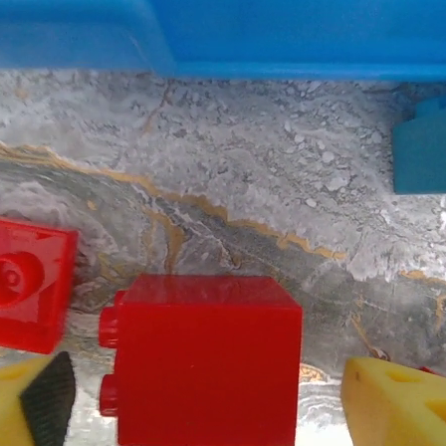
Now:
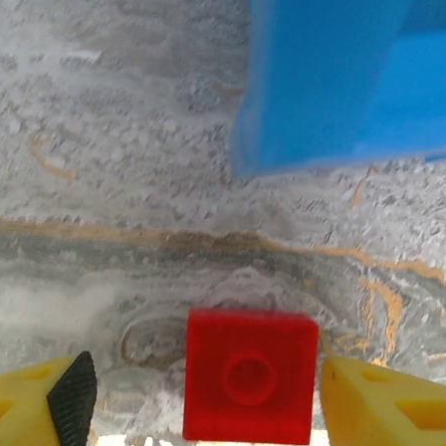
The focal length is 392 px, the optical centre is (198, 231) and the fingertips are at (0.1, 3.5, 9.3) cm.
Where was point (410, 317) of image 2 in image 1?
[190, 252]
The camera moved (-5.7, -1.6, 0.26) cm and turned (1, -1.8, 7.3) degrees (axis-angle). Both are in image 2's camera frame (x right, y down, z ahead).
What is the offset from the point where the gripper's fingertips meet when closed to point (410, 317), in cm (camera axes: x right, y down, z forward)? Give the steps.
In image 1: (190, 252)
Lens distortion: small
Without the rotation = (190, 252) rotated by (-1, 1.8, -7.3) degrees = (205, 259)
Shift in x = 205 − 410 = -205 px
Pixels from centre = 205 − 198 = 7 px
Depth = (focal length × move right − pixels from centre × move ahead) / shift = (392 × (-5.7) − 7 × 0.26) / (-205) = (-2234.4 − 1.82) / (-205) = -2236.22 / (-205) = 10.9 cm
Right of the camera = (x − centre x) × depth / focal length = (410 − 198) × 10.9 / 392 = 5.9 cm
Down from the camera = (y − centre y) × depth / focal length = (317 − 231) × 10.9 / 392 = 2.4 cm
Offset = (right, down, depth) − fingertips = (5.9, 2.4, 10.9) − (0.1, 3.5, 9.3) = (5.8, -1.1, 1.6) cm
Is that point where the fingertips would close? no
